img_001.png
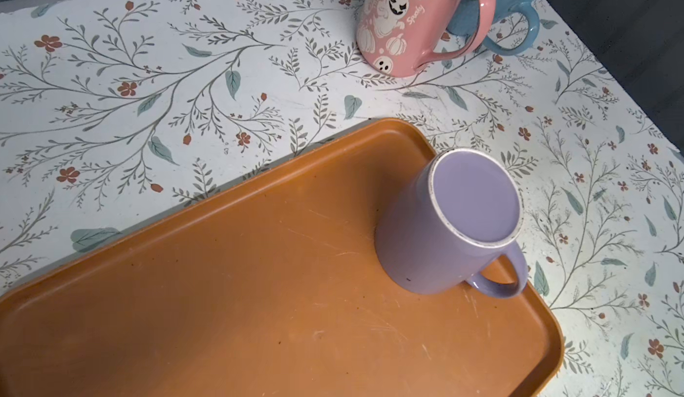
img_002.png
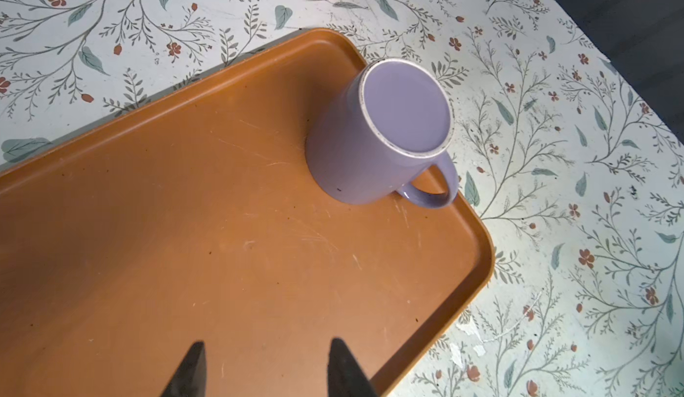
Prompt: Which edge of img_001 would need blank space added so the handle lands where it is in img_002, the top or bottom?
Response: Bottom.

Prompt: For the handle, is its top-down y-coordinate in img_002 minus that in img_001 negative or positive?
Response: Negative.

